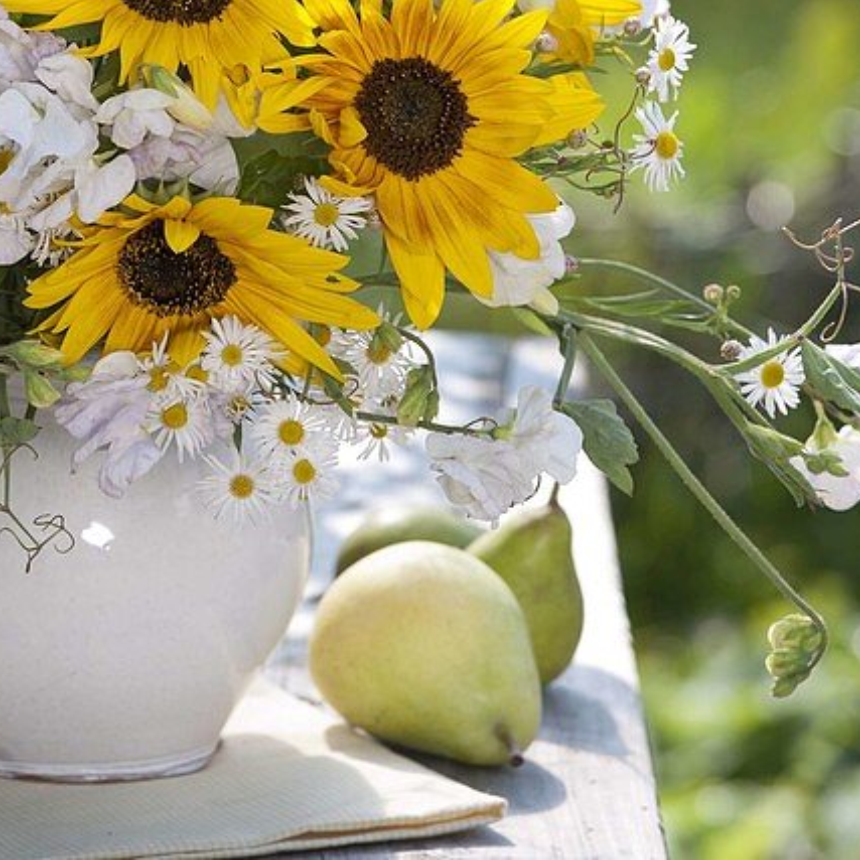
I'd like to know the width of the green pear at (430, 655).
0.07 m
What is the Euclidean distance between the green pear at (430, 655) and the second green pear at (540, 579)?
0.09 m
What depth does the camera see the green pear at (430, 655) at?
1.41 m
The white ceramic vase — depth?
1.35 m
